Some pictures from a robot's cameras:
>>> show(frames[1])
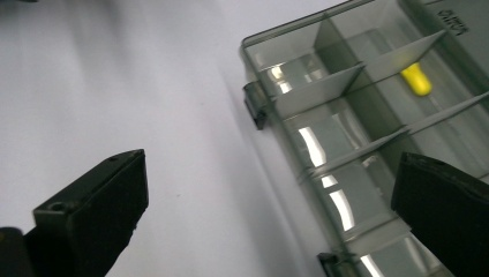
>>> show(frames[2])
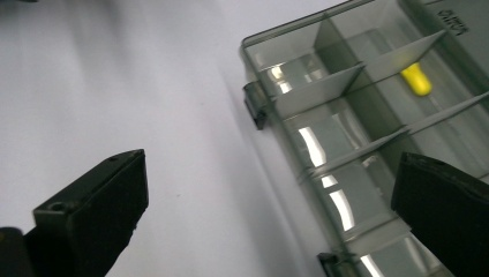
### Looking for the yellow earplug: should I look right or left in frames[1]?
right

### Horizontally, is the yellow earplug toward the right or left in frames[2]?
right

